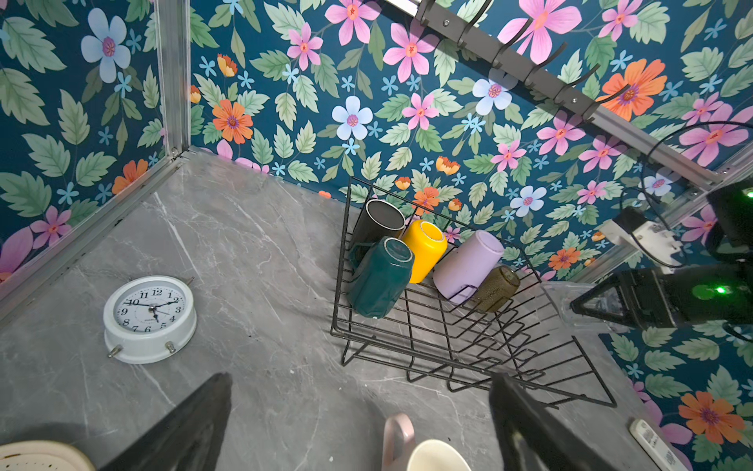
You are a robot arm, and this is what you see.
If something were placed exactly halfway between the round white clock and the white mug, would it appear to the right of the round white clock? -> Yes.
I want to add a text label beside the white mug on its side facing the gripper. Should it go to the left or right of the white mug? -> Left.
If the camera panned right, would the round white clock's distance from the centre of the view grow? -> Yes.
